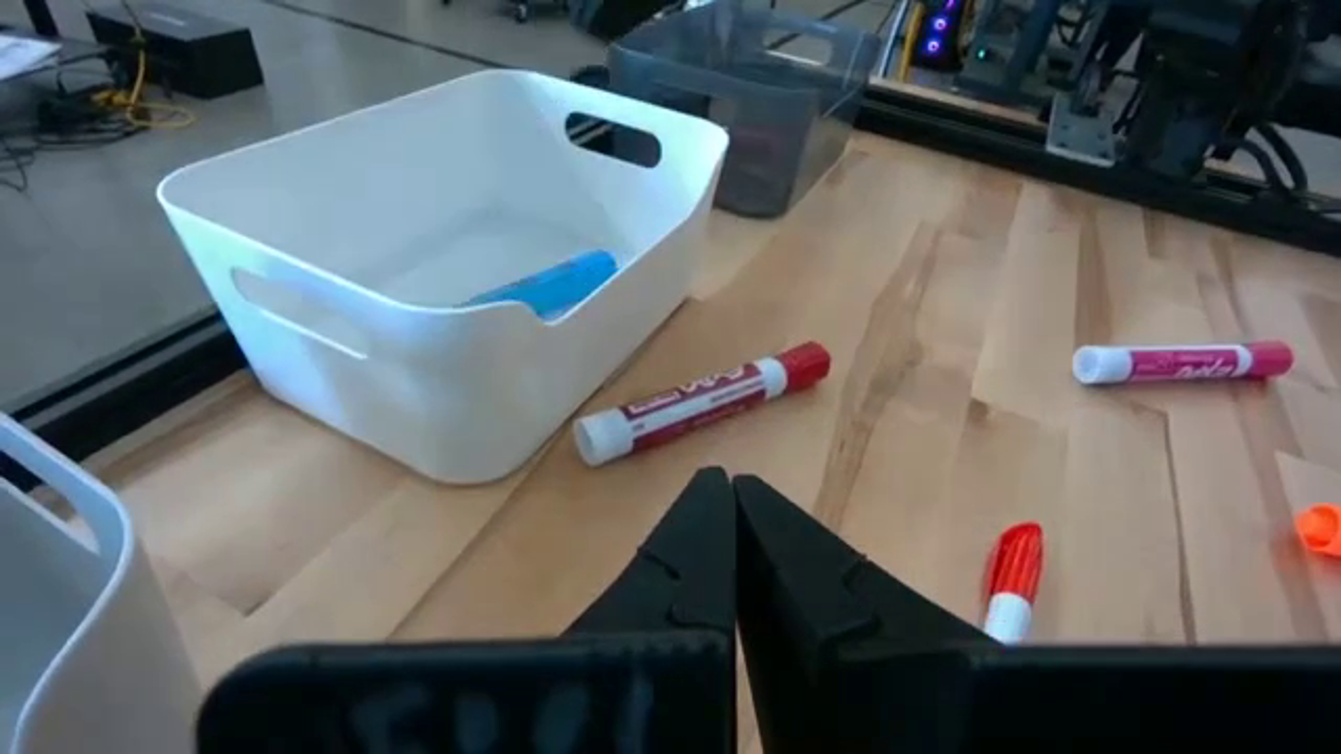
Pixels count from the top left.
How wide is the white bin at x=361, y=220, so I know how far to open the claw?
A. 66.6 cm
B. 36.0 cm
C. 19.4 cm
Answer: C
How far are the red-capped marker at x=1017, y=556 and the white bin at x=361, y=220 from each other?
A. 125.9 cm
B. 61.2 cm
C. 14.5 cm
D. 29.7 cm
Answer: D
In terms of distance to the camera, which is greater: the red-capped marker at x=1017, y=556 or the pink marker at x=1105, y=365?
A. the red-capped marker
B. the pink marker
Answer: B
